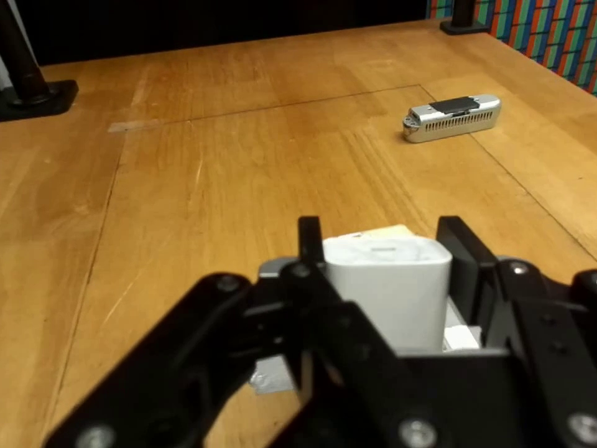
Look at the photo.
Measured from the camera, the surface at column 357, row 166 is 387mm away.
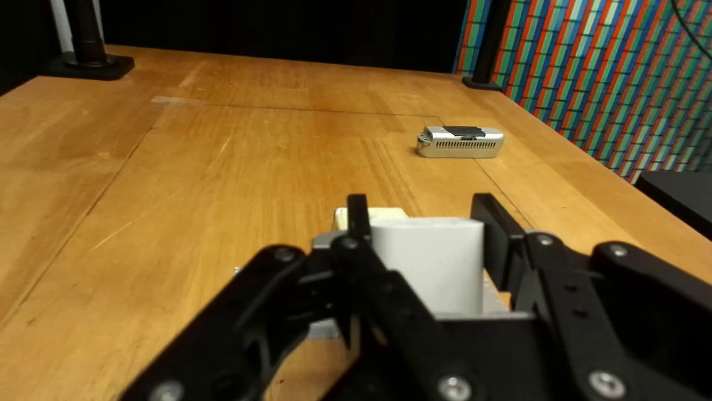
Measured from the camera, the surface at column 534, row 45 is 886mm away.
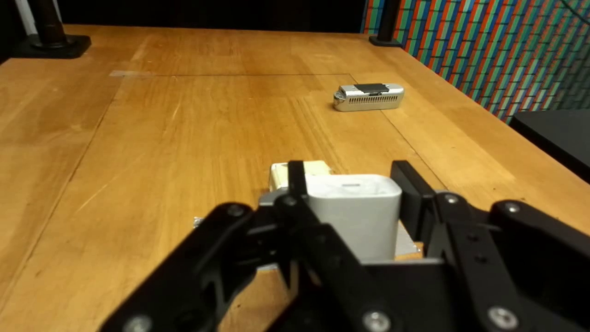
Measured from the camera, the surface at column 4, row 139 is 315mm away.
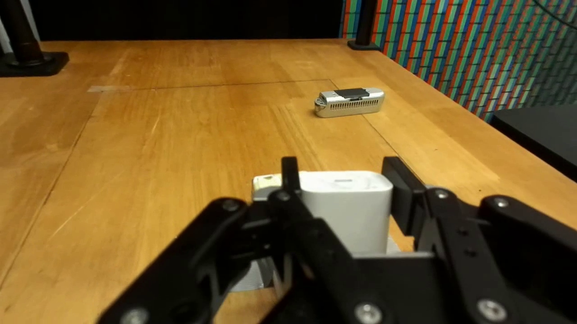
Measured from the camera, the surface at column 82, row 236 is 234mm away.
